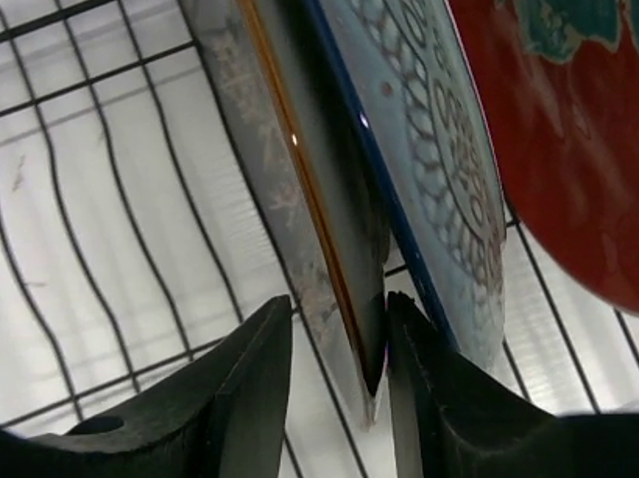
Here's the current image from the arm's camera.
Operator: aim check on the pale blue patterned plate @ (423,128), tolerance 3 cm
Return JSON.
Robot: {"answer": false}
